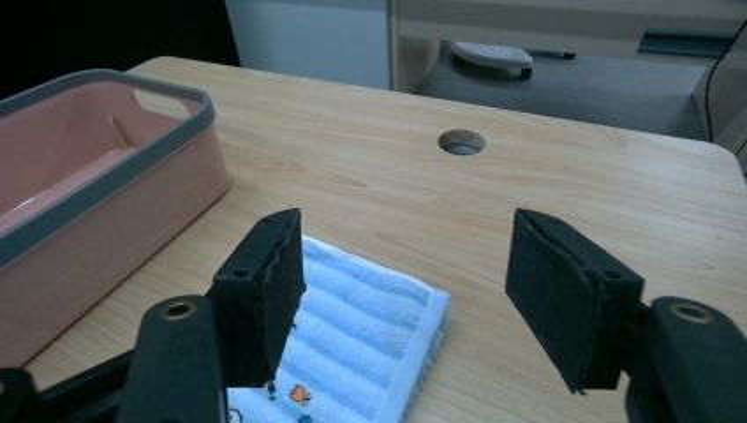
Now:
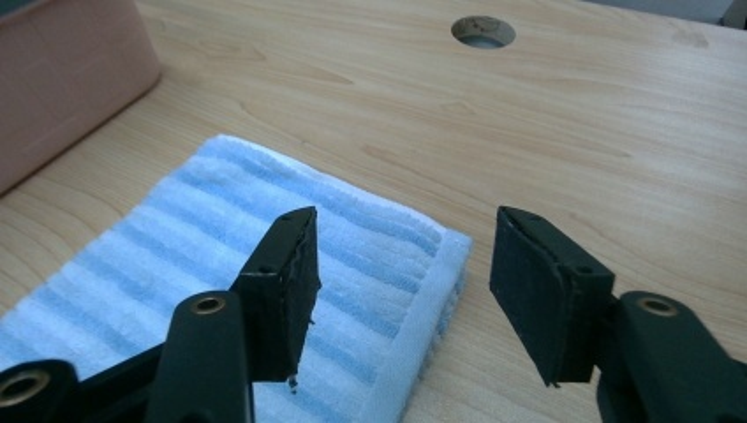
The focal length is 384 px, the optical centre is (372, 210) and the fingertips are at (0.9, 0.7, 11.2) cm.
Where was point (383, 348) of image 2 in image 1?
[394, 365]
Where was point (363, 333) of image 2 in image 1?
[381, 358]
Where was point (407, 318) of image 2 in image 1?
[409, 346]
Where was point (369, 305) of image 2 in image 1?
[384, 340]
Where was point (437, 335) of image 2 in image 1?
[430, 358]
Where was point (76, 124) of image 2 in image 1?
[177, 223]
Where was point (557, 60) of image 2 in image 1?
[516, 162]
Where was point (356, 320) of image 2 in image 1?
[376, 350]
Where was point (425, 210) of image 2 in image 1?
[419, 276]
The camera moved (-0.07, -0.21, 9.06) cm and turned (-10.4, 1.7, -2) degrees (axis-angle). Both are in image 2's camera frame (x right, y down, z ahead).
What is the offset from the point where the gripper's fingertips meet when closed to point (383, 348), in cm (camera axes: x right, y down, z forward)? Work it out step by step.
In image 1: (394, 365)
Lens distortion: small
With the camera's turn undone = (394, 365) rotated by (10.4, -1.7, 2) degrees = (378, 289)
Parallax in y = 289 - 348 = -59 px
Pixels from centre = 289 - 210 = 79 px
Depth = (focal length · move down - pixels from centre · move ahead) / parallax = (384 · (-0.21) - 79 · 9.06) / (-59) = (-80.64 - 715.74) / (-59) = -796.38 / (-59) = 13.5 cm
Right of the camera = (x - centre x) · depth / focal length = (383 - 372) · 13.5 / 384 = 0.4 cm
Down from the camera = (y - centre y) · depth / focal length = (348 - 210) · 13.5 / 384 = 4.9 cm
Offset = (right, down, depth) - fingertips = (0.4, 4.9, 13.5) - (0.9, 0.7, 11.2) = (-0.5, 4.2, 2.3) cm
Between the fingers? no
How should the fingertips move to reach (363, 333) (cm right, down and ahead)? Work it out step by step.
In image 1: (381, 358)
Lens distortion: small
With the camera's turn undone = (381, 358) rotated by (10.4, -1.7, 2) degrees = (366, 282)
Parallax in y = 282 - 333 = -51 px
Pixels from centre = 282 - 210 = 72 px
Depth = (focal length · move down - pixels from centre · move ahead) / parallax = (384 · (-0.21) - 72 · 9.06) / (-51) = (-80.64 - 652.32) / (-51) = -732.96 / (-51) = 14.4 cm
Right of the camera = (x - centre x) · depth / focal length = (363 - 372) · 14.4 / 384 = -0.3 cm
Down from the camera = (y - centre y) · depth / focal length = (333 - 210) · 14.4 / 384 = 4.6 cm
Offset = (right, down, depth) - fingertips = (-0.3, 4.6, 14.4) - (0.9, 0.7, 11.2) = (-1.2, 3.9, 3.2) cm
Between the fingers? no
